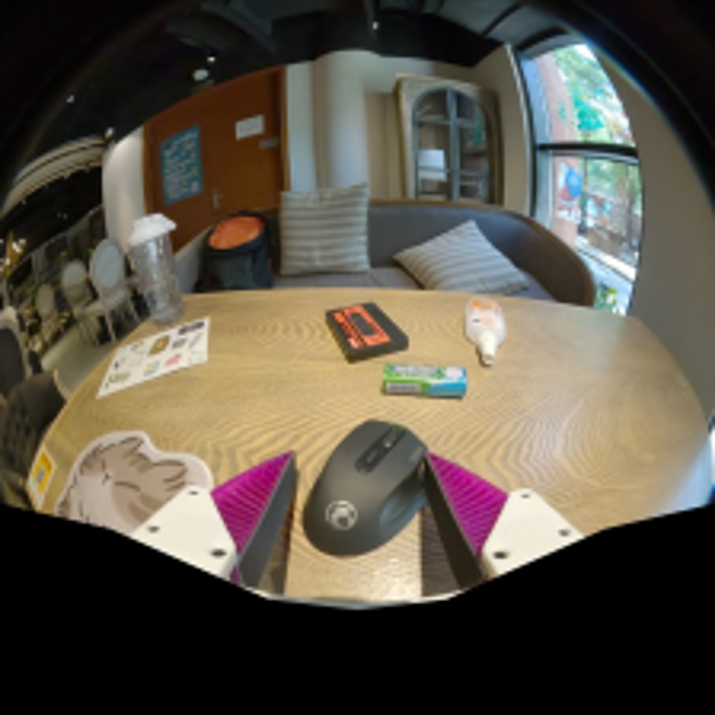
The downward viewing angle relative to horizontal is 35°.
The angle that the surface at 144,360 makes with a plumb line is 90°.
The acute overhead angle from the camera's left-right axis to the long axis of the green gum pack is 10°.
